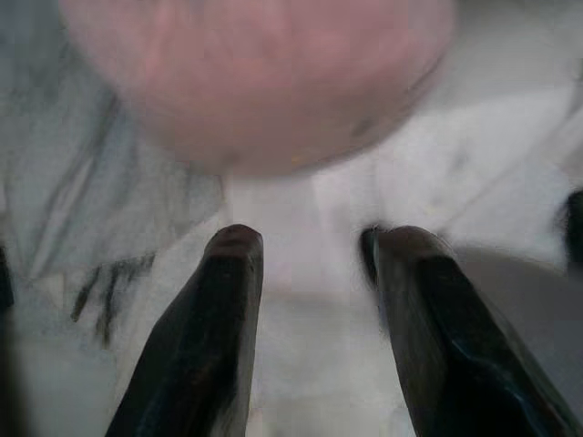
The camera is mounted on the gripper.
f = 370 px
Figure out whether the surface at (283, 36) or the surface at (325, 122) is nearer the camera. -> surface at (283, 36)
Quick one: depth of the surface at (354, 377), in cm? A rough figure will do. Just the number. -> 61
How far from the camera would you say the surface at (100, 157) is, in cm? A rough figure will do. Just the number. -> 69
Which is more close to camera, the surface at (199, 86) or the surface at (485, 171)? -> surface at (199, 86)
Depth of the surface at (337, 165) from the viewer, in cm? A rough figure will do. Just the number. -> 63
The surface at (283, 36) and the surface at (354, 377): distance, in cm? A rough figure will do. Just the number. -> 53
